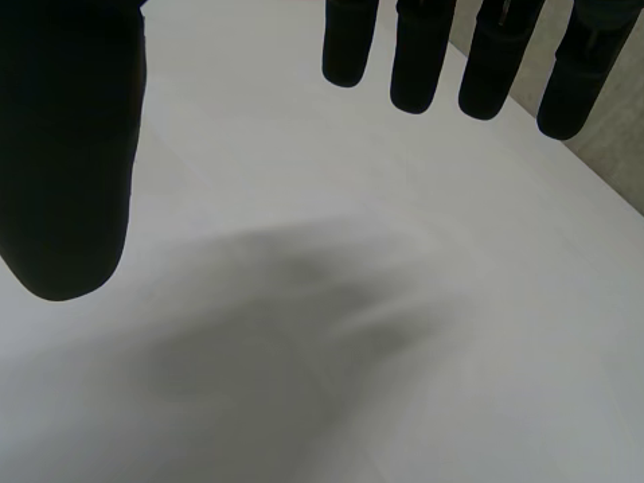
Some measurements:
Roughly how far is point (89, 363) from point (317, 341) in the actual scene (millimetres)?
84 mm
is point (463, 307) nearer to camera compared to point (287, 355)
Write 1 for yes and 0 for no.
0
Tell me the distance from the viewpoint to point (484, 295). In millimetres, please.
290 mm
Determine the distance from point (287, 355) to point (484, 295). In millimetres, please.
139 mm
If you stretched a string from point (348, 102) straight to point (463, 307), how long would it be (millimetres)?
181 mm
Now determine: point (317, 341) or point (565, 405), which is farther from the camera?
point (565, 405)
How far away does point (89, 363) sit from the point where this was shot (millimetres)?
162 mm
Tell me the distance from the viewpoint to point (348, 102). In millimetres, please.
382 mm
